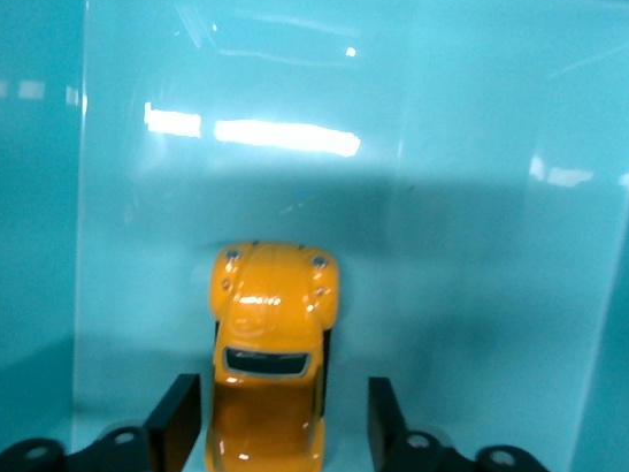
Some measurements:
Right now, the tiny yellow beetle-shaped toy car near 268,366 is 0.02m from the gripper tips.
